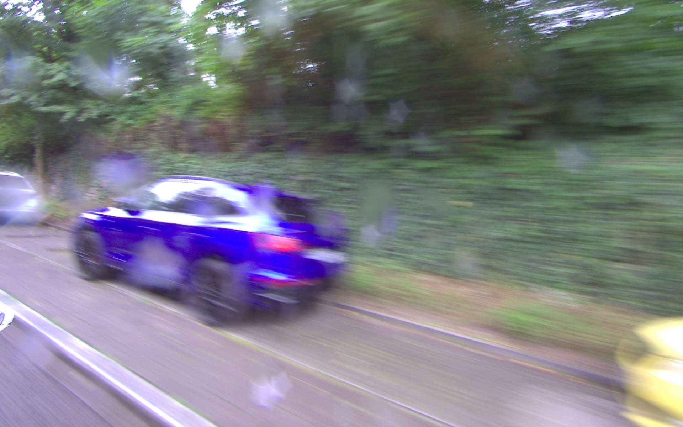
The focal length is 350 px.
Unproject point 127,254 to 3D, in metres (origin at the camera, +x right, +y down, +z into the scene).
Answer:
(-2.89, 0.41, 4.71)

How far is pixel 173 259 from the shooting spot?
13.9ft

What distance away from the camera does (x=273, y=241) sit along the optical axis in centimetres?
370

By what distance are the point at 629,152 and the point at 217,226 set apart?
5.63 meters

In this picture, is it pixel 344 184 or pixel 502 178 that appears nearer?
pixel 502 178

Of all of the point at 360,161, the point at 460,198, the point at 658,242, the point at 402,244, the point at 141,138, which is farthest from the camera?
the point at 141,138

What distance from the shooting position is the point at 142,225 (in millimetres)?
4666

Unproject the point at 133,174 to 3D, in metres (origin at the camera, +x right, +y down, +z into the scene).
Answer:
(-6.63, -1.48, 11.13)

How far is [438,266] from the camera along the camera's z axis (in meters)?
5.98

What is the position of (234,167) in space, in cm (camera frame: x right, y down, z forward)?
(-266, -131, 862)

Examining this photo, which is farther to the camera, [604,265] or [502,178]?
[502,178]

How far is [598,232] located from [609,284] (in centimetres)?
70

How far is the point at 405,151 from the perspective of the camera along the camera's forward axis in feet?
22.1

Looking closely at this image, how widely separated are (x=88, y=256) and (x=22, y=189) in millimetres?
7391

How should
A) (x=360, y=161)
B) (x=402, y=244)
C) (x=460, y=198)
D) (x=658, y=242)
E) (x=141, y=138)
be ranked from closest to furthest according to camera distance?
(x=658, y=242) < (x=460, y=198) < (x=402, y=244) < (x=360, y=161) < (x=141, y=138)

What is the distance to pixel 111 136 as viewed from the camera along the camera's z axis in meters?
12.1

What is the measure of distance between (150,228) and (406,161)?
4353 millimetres

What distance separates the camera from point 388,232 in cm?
652

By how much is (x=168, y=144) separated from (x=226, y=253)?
7748 millimetres

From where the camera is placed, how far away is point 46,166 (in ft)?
49.4

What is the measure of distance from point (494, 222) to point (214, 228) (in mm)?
4153

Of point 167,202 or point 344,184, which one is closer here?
point 167,202

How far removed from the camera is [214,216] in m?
4.13
